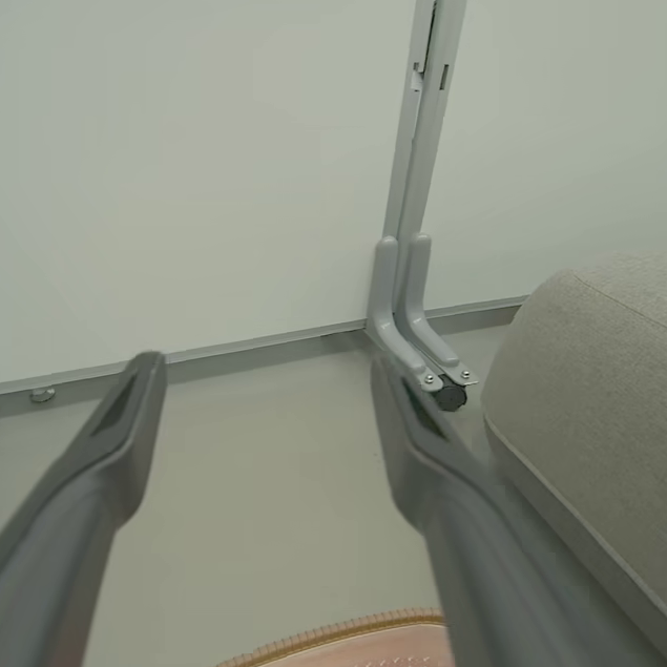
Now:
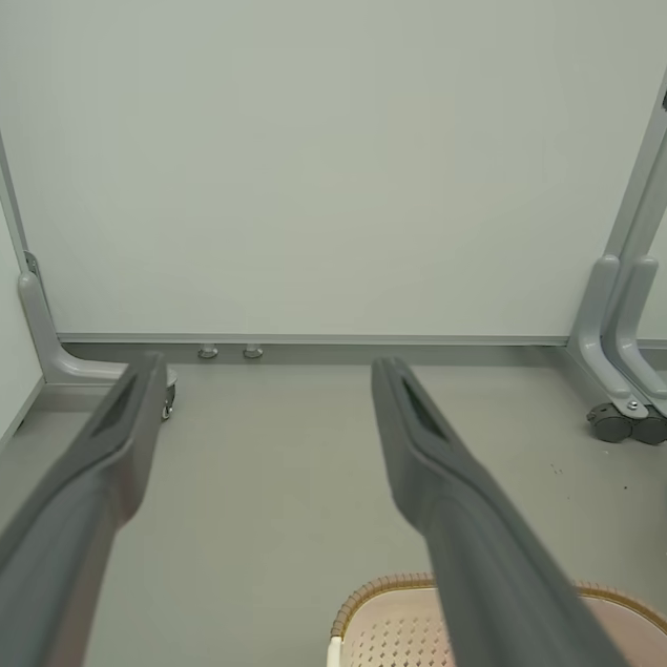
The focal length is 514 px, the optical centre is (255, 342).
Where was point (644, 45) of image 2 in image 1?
[385, 24]
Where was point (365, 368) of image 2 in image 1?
[174, 387]
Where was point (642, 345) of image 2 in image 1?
[430, 315]
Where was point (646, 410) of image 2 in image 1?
[441, 380]
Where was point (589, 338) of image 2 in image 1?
[384, 319]
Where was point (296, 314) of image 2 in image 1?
[82, 345]
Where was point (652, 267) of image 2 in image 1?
[427, 242]
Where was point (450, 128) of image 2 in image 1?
[209, 121]
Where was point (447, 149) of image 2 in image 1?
[211, 144]
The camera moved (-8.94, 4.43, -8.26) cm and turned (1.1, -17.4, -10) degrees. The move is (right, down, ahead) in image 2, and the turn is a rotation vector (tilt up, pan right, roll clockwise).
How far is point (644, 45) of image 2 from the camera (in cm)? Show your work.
Match in image 1: (385, 24)
Lens distortion: too large to triangulate
Estimated depth ~ 68.1 cm
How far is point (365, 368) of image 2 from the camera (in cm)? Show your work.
Match in image 1: (174, 387)
Lens distortion: small
Corrected for the turn = (174, 387) rotated by (-1.1, 17.4, 10) degrees = (323, 396)
Shift in x = 323 - 365 = -42 px
Pixels from centre = 323 - 255 = 68 px
Depth = (focal length * move right - pixels from centre * move ahead) / shift = (514 * (-8.94) - 68 * (-8.26)) / (-42) = (-4595.16 - (-561.68)) / (-42) = -4033.48 / (-42) = 96.0 cm
